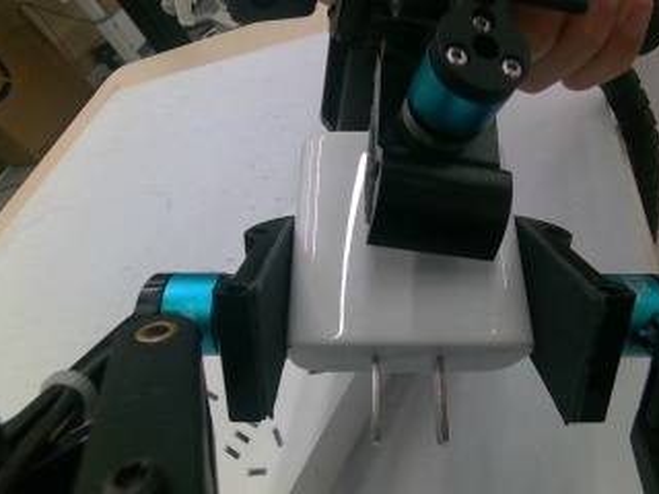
What depth does the camera see the white charger at (400, 268) at, in m? Digits only.
0.088

dist the spot at pixel (565, 375) to the white charger at (400, 268), in m? Digits only.
0.035

How far does the spot at pixel (565, 375) lie from the point of view of this shot, in m? Digits only.
0.075

